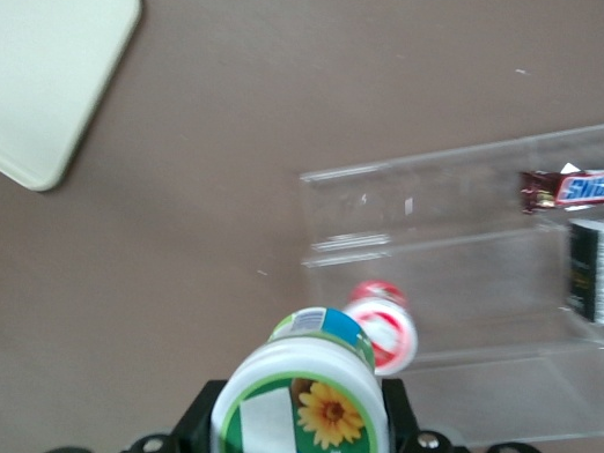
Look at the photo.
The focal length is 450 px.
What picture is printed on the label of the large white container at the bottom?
A yellow-orange flower
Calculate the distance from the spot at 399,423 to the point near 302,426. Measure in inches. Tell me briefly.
Around 1.2 inches, point to point.
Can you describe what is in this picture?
A gripper is at a white container with a flower on its label, near a smaller red and white container and a clear plastic bin holding a Snickers bar and a dark box, with the corner of a pale flat object at the upper left.
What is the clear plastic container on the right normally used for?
Holding or sorting items
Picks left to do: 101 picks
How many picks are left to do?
There are 101 picks left to do.
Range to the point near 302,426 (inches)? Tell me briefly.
Looks like 5.0 inches.
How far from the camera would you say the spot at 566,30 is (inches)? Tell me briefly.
The spot at 566,30 sits about 16.9 inches away.
